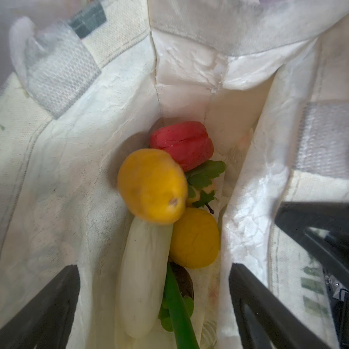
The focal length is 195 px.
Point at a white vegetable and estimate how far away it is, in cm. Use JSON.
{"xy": [142, 278], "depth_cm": 18.9}
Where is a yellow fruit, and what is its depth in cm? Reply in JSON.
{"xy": [151, 187], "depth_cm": 16.8}
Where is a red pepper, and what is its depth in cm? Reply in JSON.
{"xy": [183, 144], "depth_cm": 21.8}
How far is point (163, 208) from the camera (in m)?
0.168
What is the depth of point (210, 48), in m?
0.114
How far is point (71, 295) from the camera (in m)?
0.093
